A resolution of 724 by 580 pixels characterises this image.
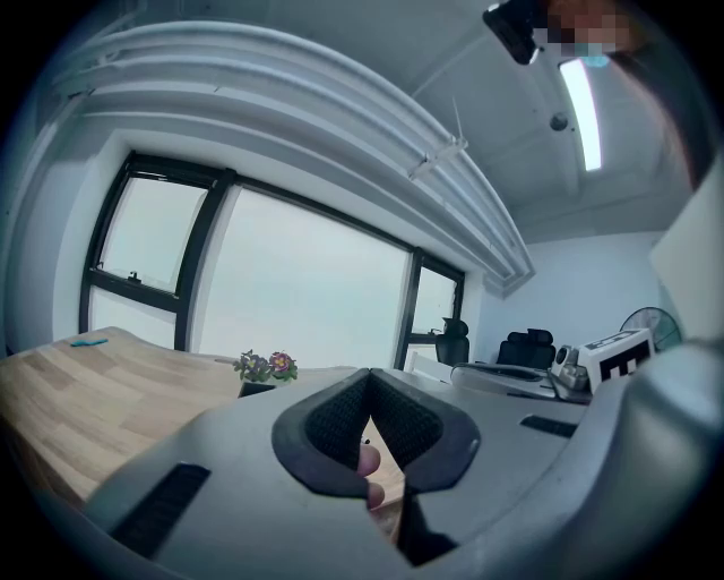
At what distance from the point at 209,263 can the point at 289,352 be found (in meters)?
0.780

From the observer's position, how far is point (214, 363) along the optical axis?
54.6 centimetres

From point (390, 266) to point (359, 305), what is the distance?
0.465 m

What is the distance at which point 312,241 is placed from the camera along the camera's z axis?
1178 millimetres

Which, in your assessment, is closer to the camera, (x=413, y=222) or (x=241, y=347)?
(x=241, y=347)

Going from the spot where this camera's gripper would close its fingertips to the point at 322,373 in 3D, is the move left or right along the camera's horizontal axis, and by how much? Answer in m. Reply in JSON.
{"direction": "left", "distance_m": 0.214}

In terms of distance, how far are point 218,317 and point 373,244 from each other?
1.273 m

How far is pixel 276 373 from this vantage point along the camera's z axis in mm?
496

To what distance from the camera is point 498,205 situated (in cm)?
100.4

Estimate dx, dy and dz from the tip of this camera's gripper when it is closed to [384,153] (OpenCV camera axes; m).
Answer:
(0.106, -0.833, 0.735)

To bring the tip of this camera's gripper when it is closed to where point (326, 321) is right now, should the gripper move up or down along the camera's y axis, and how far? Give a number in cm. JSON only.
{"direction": "down", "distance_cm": 19.8}

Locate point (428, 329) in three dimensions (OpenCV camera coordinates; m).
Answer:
(0.685, 0.455, 1.744)

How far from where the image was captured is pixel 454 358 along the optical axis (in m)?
1.228

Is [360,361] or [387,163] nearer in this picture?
[387,163]

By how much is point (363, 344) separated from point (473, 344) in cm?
132.1

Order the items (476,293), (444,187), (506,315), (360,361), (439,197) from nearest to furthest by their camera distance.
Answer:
1. (444,187)
2. (439,197)
3. (360,361)
4. (476,293)
5. (506,315)

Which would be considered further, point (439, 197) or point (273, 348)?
point (439, 197)

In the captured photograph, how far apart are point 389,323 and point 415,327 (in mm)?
330

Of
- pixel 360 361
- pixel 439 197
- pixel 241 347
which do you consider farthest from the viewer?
pixel 360 361

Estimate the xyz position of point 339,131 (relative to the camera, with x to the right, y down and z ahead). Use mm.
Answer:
(-135, -854, 743)

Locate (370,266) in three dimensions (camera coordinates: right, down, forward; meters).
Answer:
(0.050, -0.168, 1.415)

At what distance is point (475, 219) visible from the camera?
1241mm

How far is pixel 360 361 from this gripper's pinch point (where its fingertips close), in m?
1.361

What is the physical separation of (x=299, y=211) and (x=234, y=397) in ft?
3.780

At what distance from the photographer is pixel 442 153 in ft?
2.394

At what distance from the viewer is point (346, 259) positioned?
130.9 centimetres

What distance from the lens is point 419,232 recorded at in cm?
130.2
